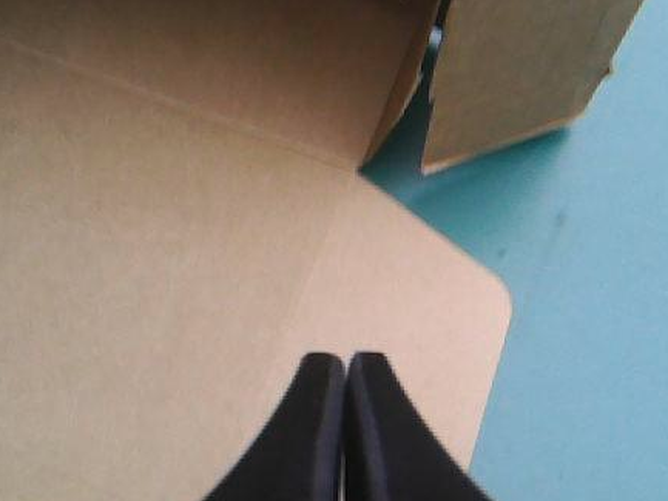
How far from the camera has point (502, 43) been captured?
0.31m

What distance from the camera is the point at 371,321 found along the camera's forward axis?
378mm

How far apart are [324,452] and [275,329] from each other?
11.24 inches

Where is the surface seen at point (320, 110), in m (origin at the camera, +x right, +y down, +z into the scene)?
(-0.008, -0.078, 0.419)

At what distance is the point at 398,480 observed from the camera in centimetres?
8.4

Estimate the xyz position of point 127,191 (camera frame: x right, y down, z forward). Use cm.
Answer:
(-10.7, -3.1, 39.6)

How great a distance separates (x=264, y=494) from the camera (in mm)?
80

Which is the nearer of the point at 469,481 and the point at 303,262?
the point at 469,481

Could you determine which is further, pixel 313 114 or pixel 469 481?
pixel 313 114

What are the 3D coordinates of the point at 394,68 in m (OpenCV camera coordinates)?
(0.034, -0.104, 0.431)

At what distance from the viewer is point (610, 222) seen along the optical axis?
15.98 inches

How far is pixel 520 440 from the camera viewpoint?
0.36 m

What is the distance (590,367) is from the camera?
0.38 metres

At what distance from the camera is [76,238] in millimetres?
385

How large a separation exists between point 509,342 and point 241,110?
0.618 ft

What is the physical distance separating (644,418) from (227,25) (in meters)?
0.30

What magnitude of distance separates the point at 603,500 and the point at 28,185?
1.043 feet

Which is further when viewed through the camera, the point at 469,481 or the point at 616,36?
the point at 616,36

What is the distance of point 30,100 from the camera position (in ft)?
1.35

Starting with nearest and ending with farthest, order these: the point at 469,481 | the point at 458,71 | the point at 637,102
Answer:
the point at 469,481 < the point at 458,71 < the point at 637,102

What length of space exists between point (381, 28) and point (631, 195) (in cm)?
16.8

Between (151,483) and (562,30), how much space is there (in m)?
0.27

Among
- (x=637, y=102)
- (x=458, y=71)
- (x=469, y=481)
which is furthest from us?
(x=637, y=102)
